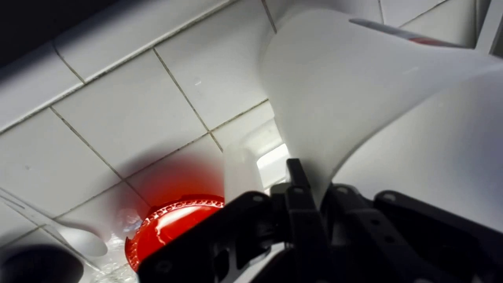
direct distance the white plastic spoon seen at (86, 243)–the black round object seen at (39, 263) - 5 cm.
